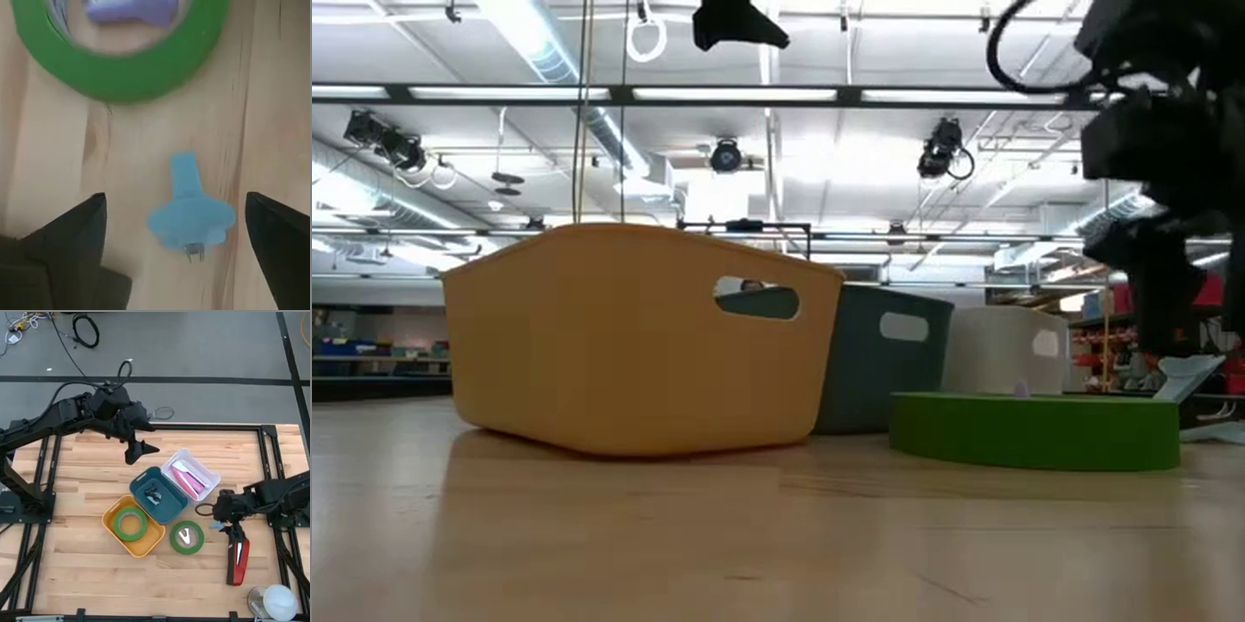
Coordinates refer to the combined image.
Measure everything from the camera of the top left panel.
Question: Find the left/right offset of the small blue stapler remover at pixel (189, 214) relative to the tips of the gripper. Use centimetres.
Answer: right 0.5 cm

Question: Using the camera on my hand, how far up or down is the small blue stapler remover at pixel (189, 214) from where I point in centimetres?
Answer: down 0.8 cm

